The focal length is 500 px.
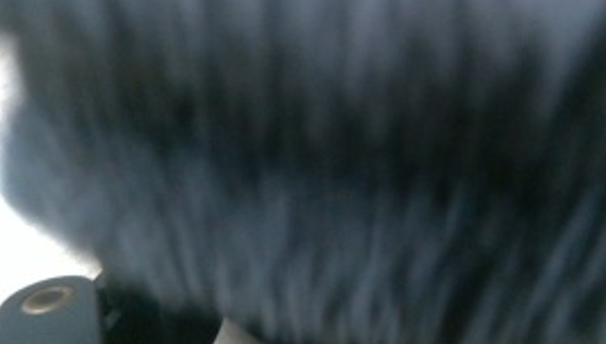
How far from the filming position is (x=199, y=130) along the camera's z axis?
5.8cm

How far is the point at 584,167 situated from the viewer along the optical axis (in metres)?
0.05

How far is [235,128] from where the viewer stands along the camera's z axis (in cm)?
5.7

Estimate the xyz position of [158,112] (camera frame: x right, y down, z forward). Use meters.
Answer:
(-0.016, -0.007, 0.058)

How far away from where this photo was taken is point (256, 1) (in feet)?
0.17

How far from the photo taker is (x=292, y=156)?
5.8 centimetres

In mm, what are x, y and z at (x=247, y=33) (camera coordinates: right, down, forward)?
(-6, -14, 52)

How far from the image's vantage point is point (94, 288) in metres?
0.07

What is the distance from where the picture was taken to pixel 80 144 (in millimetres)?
63

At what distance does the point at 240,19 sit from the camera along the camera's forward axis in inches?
2.03

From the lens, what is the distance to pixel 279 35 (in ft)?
0.17

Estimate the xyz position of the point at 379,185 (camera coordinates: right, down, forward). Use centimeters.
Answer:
(0.9, 0.2, 5.7)
